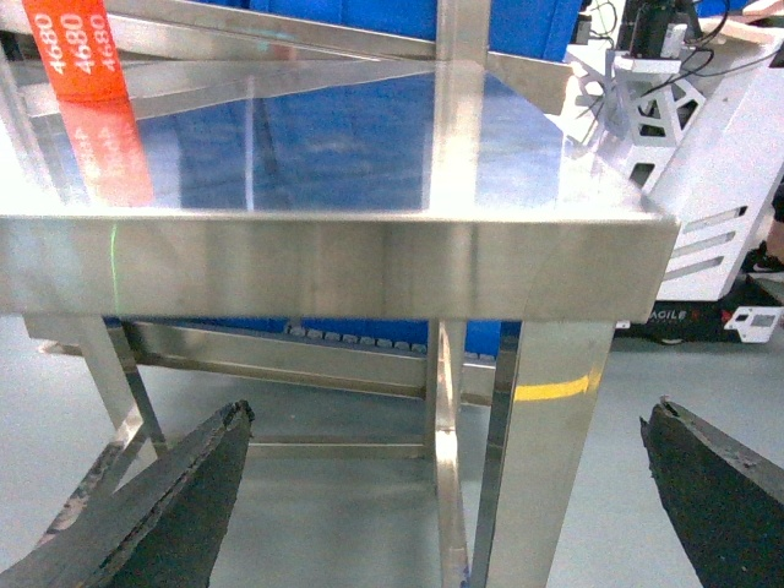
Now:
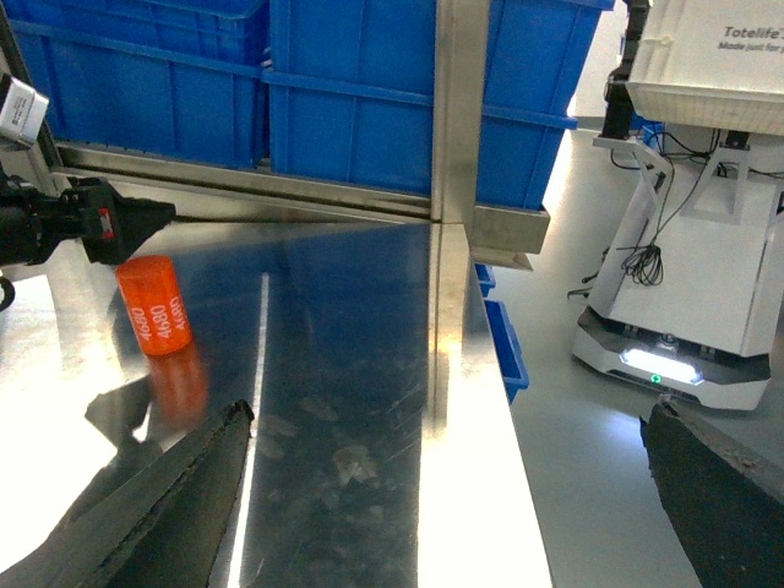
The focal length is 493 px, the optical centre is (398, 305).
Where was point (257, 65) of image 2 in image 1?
out of view
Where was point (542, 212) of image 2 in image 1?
[564, 62]
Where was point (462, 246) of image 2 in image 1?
[473, 70]
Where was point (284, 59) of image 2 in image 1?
out of view
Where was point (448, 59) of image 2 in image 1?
out of view
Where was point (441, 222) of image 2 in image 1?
[448, 60]
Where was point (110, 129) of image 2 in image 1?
out of view
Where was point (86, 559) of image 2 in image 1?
on the gripper
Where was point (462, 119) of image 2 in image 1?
out of view
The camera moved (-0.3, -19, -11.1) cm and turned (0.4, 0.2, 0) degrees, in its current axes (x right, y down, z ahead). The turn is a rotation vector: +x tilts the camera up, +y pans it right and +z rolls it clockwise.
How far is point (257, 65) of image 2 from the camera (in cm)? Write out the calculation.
In image 1: out of view, so can't triangulate
Depth ≈ 77.8 cm
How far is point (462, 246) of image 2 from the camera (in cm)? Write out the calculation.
In image 1: (473, 70)
Lens distortion: small
Without the rotation = (473, 70) rotated by (-0.4, -0.2, 0) degrees = (471, 74)
Disparity in y = 74 - 246 = -172 px
Pixels from centre = 74 - 305 = -231 px
Depth = (focal length * move down - pixels from centre * move ahead) / disparity = (493 * (-19) - (-231) * (-11.1)) / (-172) = (-9367 - 2564.1) / (-172) = -11931.1 / (-172) = 69.4 cm
